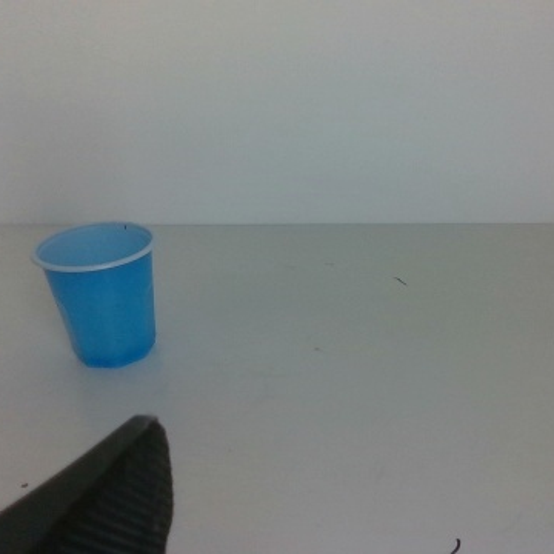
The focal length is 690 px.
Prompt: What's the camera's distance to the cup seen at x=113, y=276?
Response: 0.405m

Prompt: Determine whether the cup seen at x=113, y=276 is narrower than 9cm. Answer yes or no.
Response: yes

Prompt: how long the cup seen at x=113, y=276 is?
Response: 0.091m

